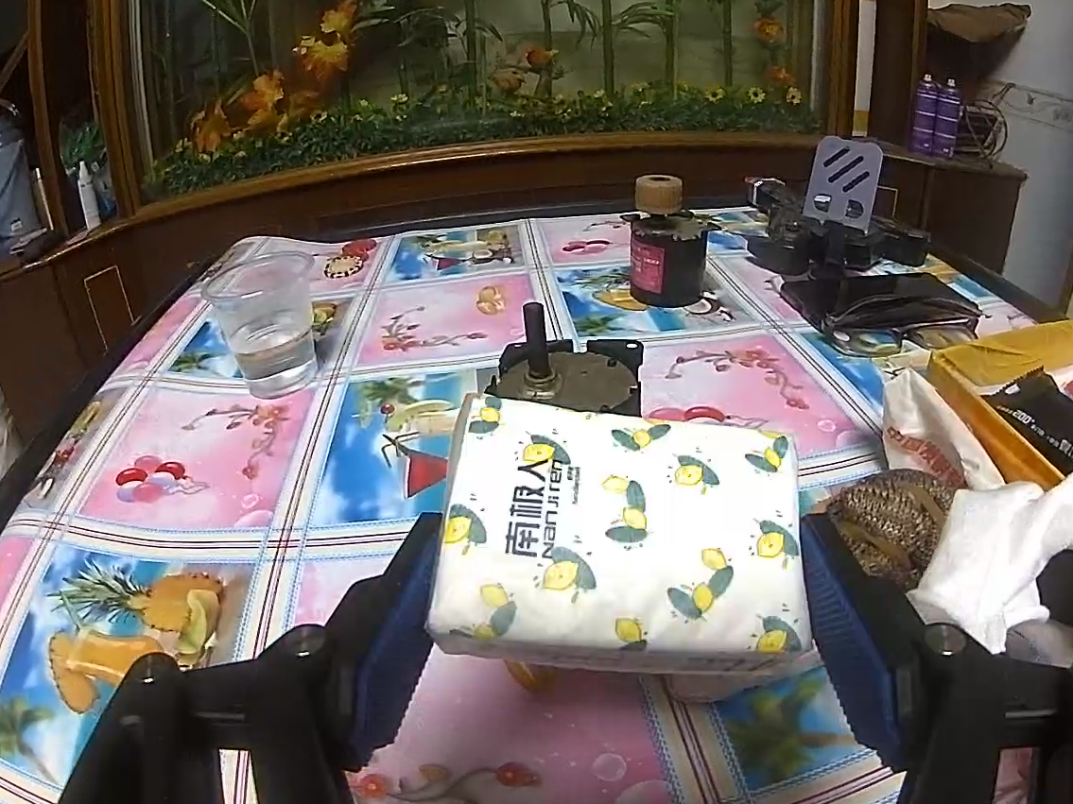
**From the camera's point of view, does the dark bottle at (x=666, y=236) need to move closer or farther to get to the white soft packet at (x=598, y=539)? Return JSON.**
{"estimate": "closer"}

**Please state whether the dark bottle is down or up from the white soft packet in the image frame. Return JSON.**
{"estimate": "up"}

**is the dark bottle less than 11 cm across
Return JSON.**
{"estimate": true}

